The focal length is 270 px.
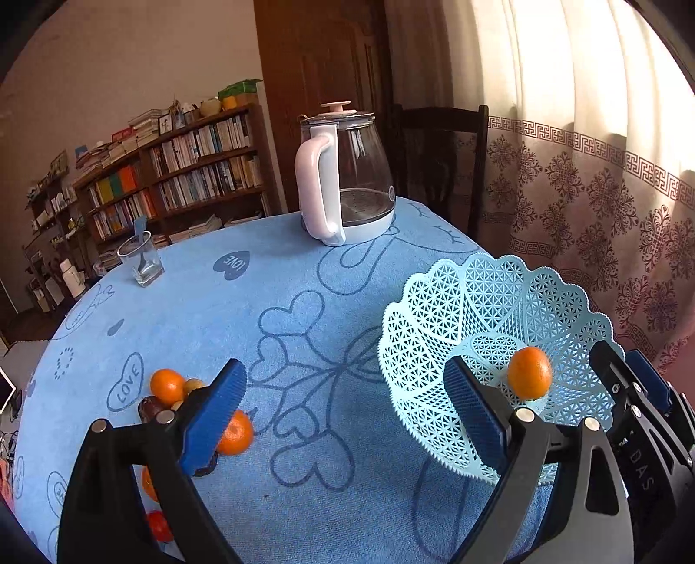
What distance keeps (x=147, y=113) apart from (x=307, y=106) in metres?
1.06

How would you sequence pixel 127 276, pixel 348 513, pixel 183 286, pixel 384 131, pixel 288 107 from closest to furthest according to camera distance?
1. pixel 348 513
2. pixel 183 286
3. pixel 127 276
4. pixel 288 107
5. pixel 384 131

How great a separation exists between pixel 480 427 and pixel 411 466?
0.11 meters

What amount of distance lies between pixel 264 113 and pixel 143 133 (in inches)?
32.43

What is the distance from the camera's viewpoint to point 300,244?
407 millimetres

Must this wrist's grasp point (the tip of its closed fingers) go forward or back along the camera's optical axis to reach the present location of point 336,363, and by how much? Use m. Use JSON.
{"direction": "forward", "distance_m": 0.101}

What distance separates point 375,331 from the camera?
256mm

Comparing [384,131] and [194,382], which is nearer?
[194,382]

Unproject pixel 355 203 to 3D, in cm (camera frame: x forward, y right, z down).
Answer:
(36.6, 1.5, -11.7)

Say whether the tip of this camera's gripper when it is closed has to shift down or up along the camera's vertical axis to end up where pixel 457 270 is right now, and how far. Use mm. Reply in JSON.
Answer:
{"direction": "up", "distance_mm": 50}

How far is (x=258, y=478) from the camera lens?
0.15 metres

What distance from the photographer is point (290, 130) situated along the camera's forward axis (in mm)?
1497

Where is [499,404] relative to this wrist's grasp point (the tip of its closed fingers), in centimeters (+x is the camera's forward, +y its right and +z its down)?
(-5.9, 5.2, 0.5)

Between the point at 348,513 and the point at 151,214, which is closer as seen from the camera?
the point at 348,513

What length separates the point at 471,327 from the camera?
23.9 cm

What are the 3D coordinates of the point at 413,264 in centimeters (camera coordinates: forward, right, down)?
(33.1, 8.7, -2.7)

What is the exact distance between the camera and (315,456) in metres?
0.17

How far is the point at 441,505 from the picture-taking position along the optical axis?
125 millimetres

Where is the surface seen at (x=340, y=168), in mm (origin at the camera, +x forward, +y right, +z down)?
(342, -6, -161)

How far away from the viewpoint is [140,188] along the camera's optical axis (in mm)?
1351

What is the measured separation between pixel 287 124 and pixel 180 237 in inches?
41.81

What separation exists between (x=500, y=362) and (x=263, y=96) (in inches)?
71.77

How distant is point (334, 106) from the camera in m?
0.32

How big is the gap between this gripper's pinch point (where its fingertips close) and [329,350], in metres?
0.12

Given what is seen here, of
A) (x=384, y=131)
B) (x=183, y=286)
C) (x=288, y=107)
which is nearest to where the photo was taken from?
(x=183, y=286)

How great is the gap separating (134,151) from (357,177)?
1749 millimetres

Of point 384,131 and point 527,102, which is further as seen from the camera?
point 384,131
